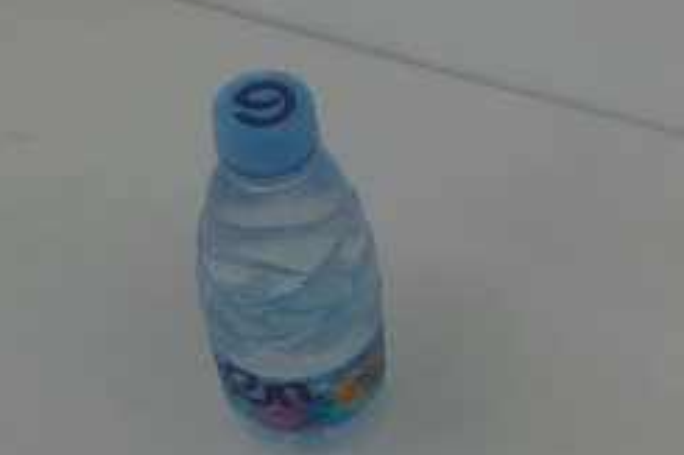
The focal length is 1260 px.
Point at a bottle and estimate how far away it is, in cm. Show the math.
Location: (291, 269)
Edge pixels: (198, 264), (372, 238)
Size in pixels = √((372 − 198)² + (264 − 238)²) = 176 px
True size ≈ 6.0 cm
Depth = focal length × true size ÷ size in pixels = 1260 × 6.0 ÷ 176 = 43.0 cm
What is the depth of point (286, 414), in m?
0.483
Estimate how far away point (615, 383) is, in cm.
51.4
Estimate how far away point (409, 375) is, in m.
0.532
